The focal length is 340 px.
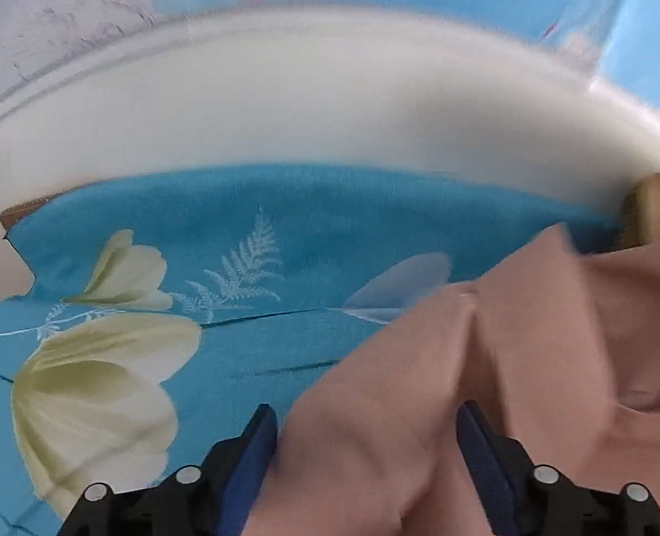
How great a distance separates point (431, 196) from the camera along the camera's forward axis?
0.722 feet

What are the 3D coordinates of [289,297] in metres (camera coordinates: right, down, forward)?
(-0.031, 0.022, 0.257)

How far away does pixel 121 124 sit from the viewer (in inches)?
7.20

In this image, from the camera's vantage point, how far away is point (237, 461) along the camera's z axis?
0.263 ft

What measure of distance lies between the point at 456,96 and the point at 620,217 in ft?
0.604

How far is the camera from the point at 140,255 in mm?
247

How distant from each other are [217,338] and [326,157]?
0.434 feet

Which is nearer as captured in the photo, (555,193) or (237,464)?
(237,464)

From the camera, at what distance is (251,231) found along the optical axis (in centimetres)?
23.5

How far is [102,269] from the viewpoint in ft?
0.830

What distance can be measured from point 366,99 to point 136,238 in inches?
7.68

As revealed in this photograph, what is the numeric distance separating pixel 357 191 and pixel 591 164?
0.175 metres

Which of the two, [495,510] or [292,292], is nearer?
[495,510]

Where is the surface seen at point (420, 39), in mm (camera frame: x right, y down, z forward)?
(44, -126, 149)

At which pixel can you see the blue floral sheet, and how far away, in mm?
(264, 252), 242 mm

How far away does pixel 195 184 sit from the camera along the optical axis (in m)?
0.219

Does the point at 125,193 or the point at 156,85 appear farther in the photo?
the point at 125,193

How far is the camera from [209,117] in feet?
0.614
